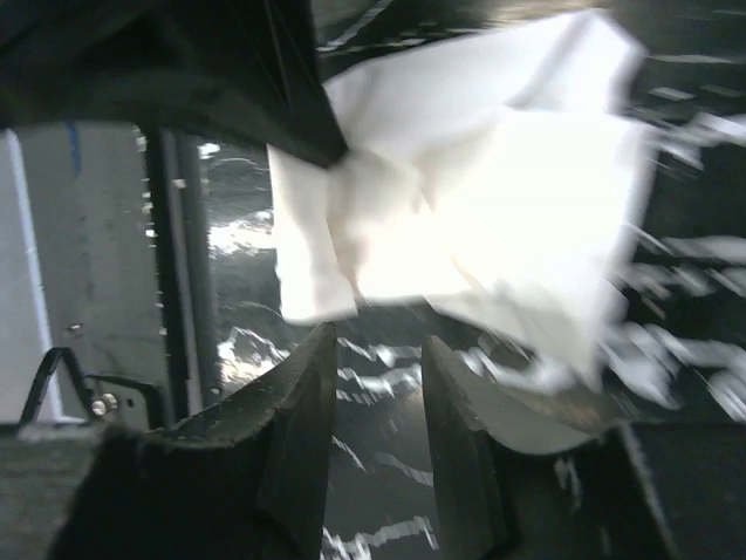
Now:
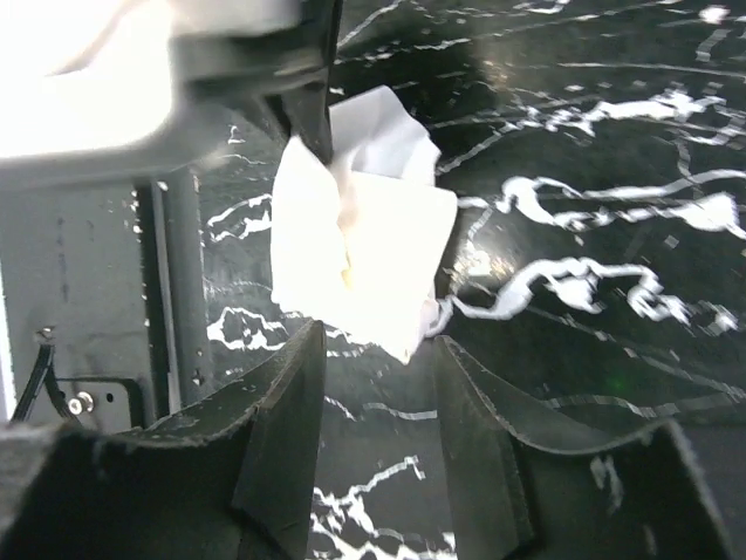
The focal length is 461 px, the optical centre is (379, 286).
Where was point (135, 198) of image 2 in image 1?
[148, 199]
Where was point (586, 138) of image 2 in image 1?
[676, 167]
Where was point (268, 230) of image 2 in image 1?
[275, 249]
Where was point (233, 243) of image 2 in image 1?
[242, 258]
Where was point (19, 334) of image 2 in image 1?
[55, 326]
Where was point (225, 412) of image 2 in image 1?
on the gripper
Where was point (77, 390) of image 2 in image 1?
[101, 391]
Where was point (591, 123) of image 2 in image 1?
[688, 145]
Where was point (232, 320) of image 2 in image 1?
[242, 341]
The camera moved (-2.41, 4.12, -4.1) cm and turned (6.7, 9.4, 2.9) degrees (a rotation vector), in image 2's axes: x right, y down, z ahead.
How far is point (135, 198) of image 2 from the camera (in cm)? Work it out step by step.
Same point in image 1: (148, 199)
Lens distortion: small
Without the rotation = (148, 199) rotated by (-6.7, -9.4, -2.9) degrees = (45, 263)
Disparity in x = 45 − 135 = -90 px
Pixels from centre = 45 − 379 = -334 px
Depth = (focal length × move right − pixels from centre × move ahead) ÷ disparity = (461 × (-2.41) − (-334) × (-4.1)) ÷ (-90) = (-1111.01 − 1369.4) ÷ (-90) = -2480.41 ÷ (-90) = 27.6 cm
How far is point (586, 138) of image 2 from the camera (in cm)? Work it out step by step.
Same point in image 1: (676, 167)
Lens distortion: small
Without the rotation = (676, 167) rotated by (-6.7, -9.4, -2.9) degrees = (569, 219)
Disparity in y = 219 − 138 = 81 px
Pixels from centre = 219 − 286 = -67 px
Depth = (focal length × move down − pixels from centre × move ahead) ÷ disparity = (461 × 4.12 − (-67) × (-4.1)) ÷ 81 = (1899.32 − 274.7) ÷ 81 = 1624.62 ÷ 81 = 20.1 cm
